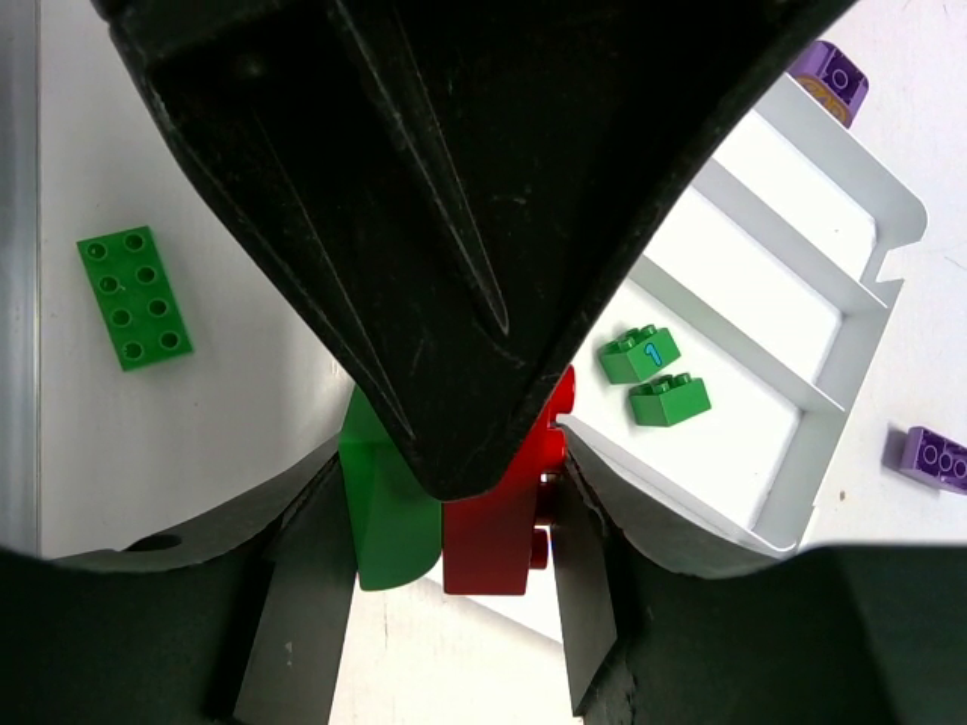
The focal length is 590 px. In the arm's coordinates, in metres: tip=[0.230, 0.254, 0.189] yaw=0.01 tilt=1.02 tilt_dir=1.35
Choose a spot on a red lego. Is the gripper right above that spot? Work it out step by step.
Red lego: at (494, 544)
Going straight down, the gripper lands at: (360, 430)
Offset right in the image ~ 0.003 m
Offset up in the image ~ -0.023 m
Image right, in the arm's axes = (cos(yaw), sin(yaw)) = (cos(0.01), sin(0.01)) = (1.000, 0.010)
Image up, in the arm's axes = (-sin(yaw), cos(yaw)) = (-0.010, 1.000)
Move = offset right * image right + offset up * image up = 0.003 * (1.000, 0.010) + (-0.023) * (-0.010, 1.000) = (0.003, -0.023) m
New position = tip + move = (0.230, 0.254) + (0.003, -0.023) = (0.233, 0.231) m
Distance to move = sqrt(0.003**2 + (-0.023)**2) = 0.023 m
Lined up (within 0.02 m)? 0.023 >= 0.02, so no
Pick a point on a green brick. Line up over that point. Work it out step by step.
Green brick: at (123, 263)
Going straight down, the gripper lands at: (360, 430)
Offset right in the image ~ -0.113 m
Offset up in the image ~ 0.077 m
Image right, in the arm's axes = (cos(yaw), sin(yaw)) = (cos(0.01), sin(0.01)) = (1.000, 0.010)
Image up, in the arm's axes = (-sin(yaw), cos(yaw)) = (-0.010, 1.000)
Move = offset right * image right + offset up * image up = -0.113 * (1.000, 0.010) + 0.077 * (-0.010, 1.000) = (-0.114, 0.076) m
New position = tip + move = (0.230, 0.254) + (-0.114, 0.076) = (0.116, 0.330) m
Distance to move = sqrt((-0.114)**2 + 0.076**2) = 0.137 m
Lined up before moving (within 0.02 m)? 0.137 >= 0.02, so no
